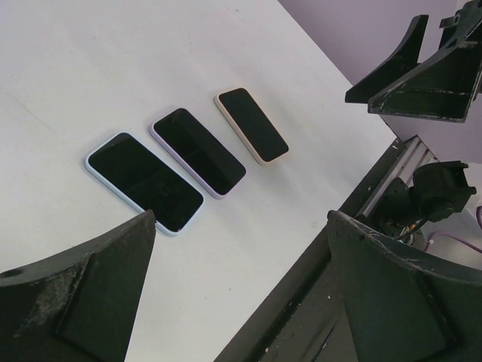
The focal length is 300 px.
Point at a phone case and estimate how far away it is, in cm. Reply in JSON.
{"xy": [161, 228], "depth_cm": 36.9}
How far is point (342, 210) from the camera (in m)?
0.543
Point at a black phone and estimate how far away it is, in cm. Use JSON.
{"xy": [179, 132], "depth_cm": 43.8}
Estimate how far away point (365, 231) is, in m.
0.110
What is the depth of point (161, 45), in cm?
50.9
